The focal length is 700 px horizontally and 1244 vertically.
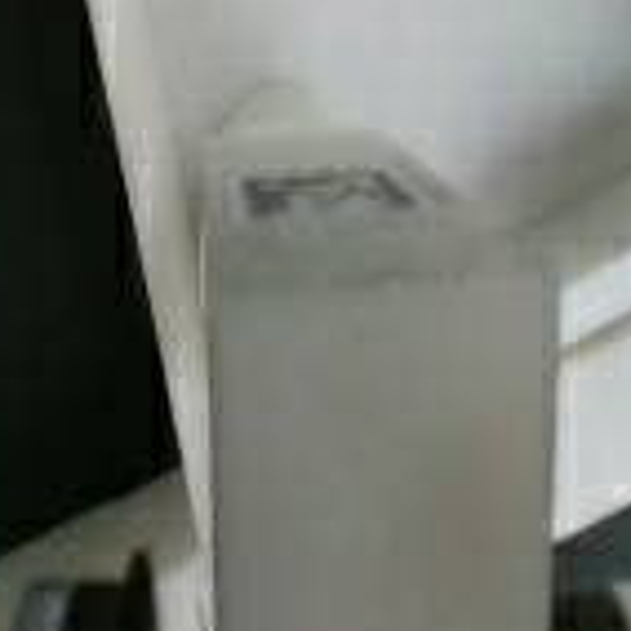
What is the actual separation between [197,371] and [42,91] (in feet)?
0.166

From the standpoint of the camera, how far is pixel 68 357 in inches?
6.17

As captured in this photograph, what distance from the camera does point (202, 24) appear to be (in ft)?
0.480

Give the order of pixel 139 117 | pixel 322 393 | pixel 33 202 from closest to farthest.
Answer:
pixel 322 393, pixel 139 117, pixel 33 202

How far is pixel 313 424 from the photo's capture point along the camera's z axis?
5.8cm

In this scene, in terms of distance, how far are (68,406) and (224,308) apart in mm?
110

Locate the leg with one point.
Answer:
(375, 442)

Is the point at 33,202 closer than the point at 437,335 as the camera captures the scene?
No

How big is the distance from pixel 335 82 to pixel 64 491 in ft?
0.266

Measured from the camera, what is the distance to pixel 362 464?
0.192 ft

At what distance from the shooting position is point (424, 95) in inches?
6.07

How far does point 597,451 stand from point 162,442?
0.308ft

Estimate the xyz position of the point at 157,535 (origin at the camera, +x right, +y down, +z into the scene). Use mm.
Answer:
(-33, 26, 149)

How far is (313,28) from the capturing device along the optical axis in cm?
14.9

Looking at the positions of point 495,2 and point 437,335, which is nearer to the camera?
point 437,335

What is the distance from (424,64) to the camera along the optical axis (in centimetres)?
15.3

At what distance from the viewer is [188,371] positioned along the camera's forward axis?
13.2cm

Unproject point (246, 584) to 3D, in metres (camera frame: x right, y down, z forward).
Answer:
(-0.006, 0.013, 0.062)
